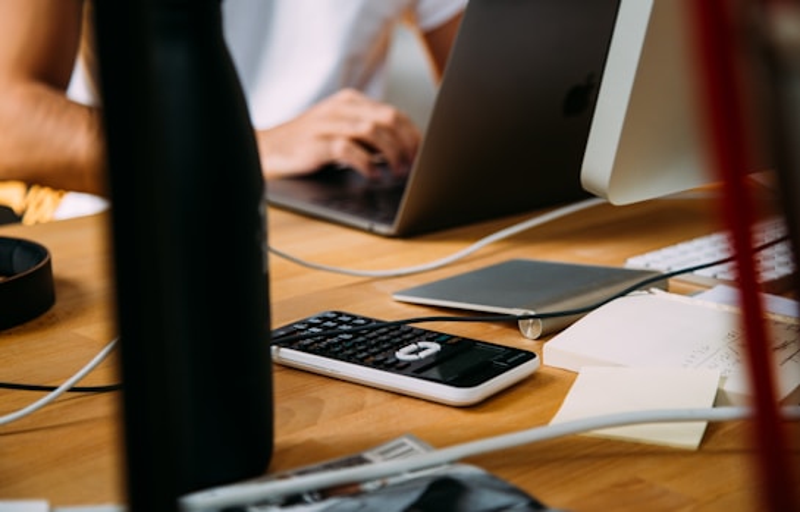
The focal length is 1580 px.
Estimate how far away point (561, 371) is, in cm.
119.4
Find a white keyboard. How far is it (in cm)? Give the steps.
Position in the image: (720, 250)
Edge pixels: (626, 261), (791, 257)
Span in pixels = √((791 − 626)² + (261 − 257)²) = 165 px
Real span ≈ 15.0 cm
Depth = focal length × real span ÷ span in pixels = 1580 × 15.0 ÷ 165 = 143.6 cm
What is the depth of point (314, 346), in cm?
120.1
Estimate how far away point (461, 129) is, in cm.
155.1
